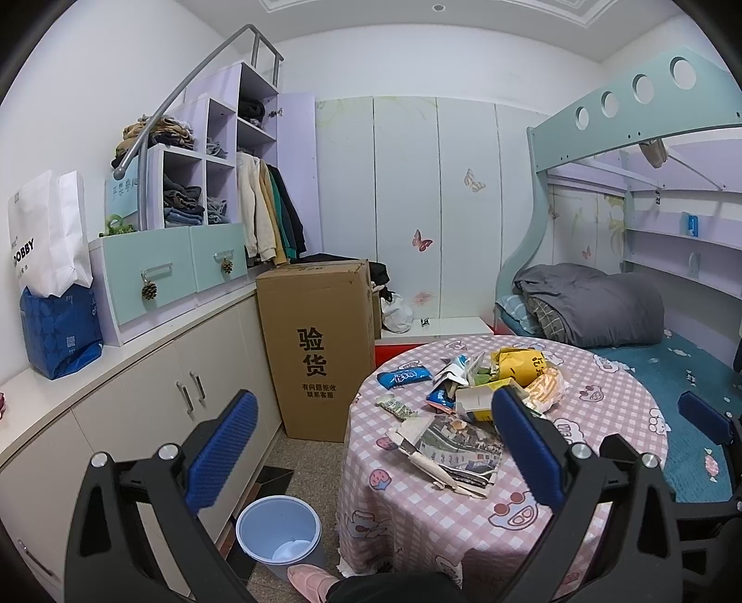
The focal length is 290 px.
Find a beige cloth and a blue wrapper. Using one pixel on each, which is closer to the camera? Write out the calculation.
Beige cloth: at (266, 185), depth ≈ 124.4 cm
Blue wrapper: at (418, 373), depth ≈ 51.7 cm
Depths: 51.7 < 124.4
Closer: blue wrapper
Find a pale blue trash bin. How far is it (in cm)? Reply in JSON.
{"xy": [279, 530], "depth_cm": 70.4}
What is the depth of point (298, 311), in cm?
112.5
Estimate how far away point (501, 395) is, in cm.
10.3
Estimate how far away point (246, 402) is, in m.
0.101
